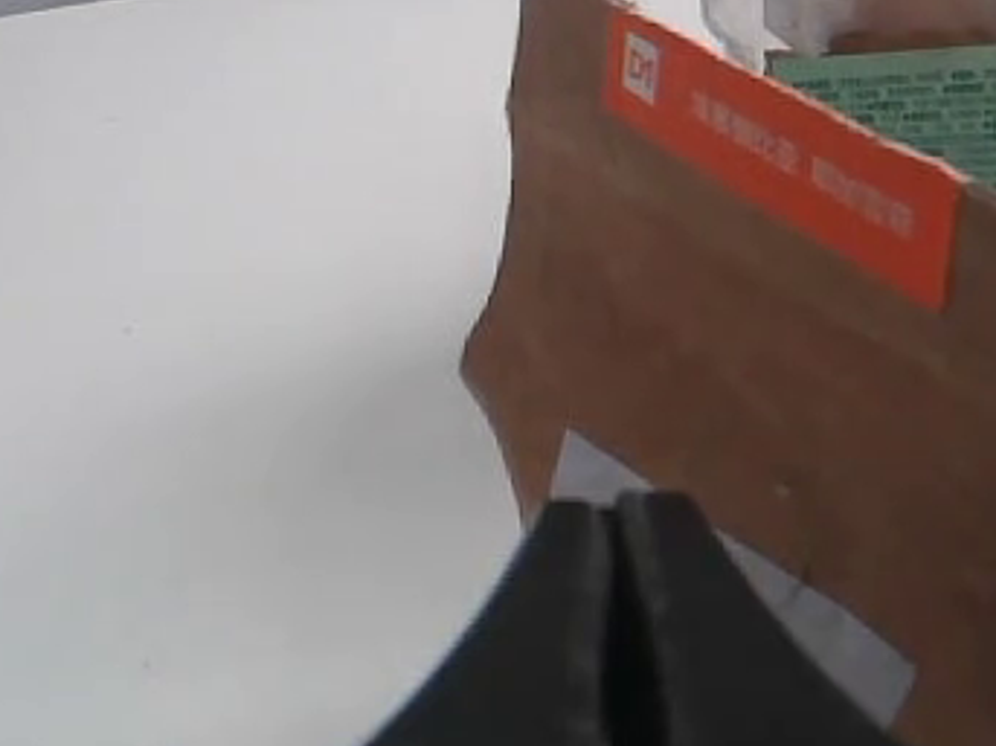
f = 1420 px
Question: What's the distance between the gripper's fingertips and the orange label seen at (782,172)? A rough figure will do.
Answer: About 7 cm

